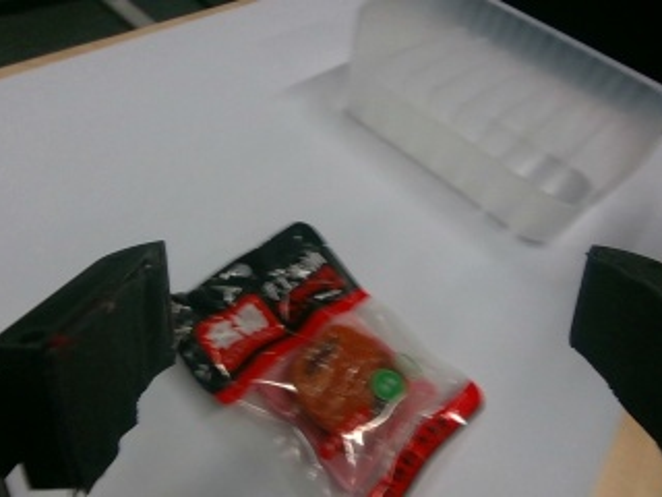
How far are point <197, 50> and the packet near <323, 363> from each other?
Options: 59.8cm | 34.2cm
34.2cm
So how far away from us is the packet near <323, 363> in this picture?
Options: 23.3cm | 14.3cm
23.3cm
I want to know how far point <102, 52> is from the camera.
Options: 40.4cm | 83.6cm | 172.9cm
40.4cm
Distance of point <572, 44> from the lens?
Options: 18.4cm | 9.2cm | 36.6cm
36.6cm
